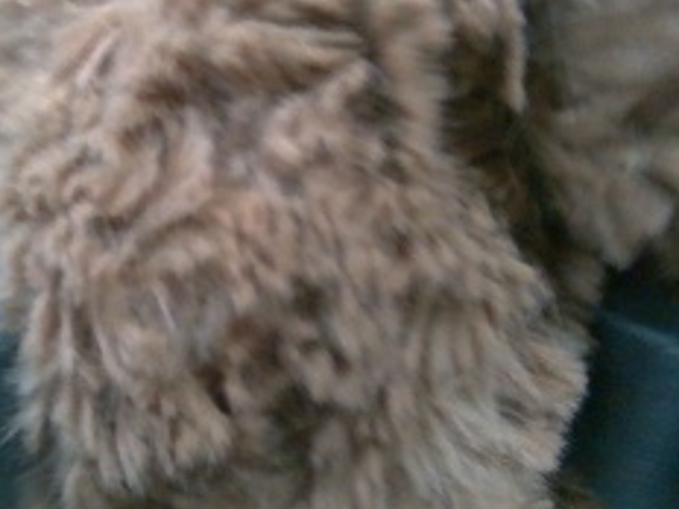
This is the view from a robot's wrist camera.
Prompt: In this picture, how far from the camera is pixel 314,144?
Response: approx. 6.9 centimeters

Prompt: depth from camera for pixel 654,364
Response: approx. 7.7 centimeters

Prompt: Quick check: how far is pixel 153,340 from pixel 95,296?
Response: approx. 0.8 centimeters

